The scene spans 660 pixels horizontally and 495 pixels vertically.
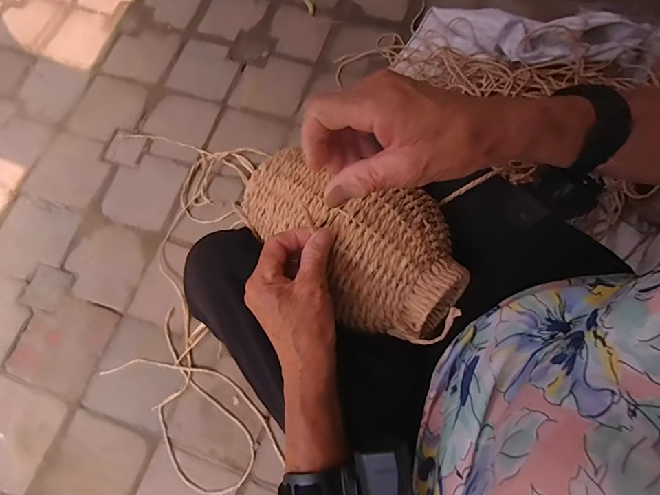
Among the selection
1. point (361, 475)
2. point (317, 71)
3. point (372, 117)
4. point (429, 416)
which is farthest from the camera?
point (317, 71)

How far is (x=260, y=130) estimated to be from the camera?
105.0cm

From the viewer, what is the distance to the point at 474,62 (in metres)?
1.00

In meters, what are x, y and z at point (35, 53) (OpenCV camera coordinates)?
(-0.896, -0.592, 1.189)

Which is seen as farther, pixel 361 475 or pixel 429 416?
pixel 429 416

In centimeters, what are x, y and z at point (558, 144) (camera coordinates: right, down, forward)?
(14.5, -6.6, 24.1)

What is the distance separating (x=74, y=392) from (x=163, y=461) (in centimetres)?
25.8

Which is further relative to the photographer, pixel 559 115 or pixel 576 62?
pixel 576 62

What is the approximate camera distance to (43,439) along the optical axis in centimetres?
82.2

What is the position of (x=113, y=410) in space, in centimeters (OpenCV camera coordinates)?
(-46.2, 34.8, 83.3)

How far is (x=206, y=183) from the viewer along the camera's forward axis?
1.00 meters

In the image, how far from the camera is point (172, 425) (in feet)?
2.68

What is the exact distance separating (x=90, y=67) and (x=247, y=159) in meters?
0.60

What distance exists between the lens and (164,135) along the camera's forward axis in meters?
1.05

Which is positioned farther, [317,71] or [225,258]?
[317,71]

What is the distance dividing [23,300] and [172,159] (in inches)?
19.21

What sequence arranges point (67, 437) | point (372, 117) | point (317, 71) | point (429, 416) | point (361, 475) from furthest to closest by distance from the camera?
point (317, 71) → point (67, 437) → point (429, 416) → point (361, 475) → point (372, 117)

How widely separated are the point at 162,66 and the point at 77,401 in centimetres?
93.1

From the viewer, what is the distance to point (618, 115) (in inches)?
9.63

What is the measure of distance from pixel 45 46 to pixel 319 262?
139.1 cm

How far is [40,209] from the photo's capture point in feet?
3.28

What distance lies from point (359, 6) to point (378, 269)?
44.76 inches

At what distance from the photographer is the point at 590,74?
957mm
